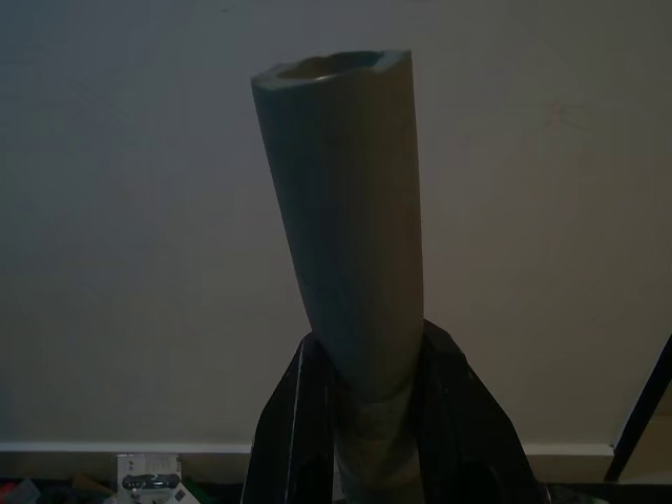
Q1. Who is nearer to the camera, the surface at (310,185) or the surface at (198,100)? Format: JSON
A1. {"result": "surface at (310,185)"}

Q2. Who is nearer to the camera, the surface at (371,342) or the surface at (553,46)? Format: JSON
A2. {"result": "surface at (371,342)"}

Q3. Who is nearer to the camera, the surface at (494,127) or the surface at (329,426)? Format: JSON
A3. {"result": "surface at (329,426)"}

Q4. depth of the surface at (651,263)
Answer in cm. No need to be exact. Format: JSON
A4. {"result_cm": 49}

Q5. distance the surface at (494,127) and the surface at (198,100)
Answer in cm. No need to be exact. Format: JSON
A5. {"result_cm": 30}

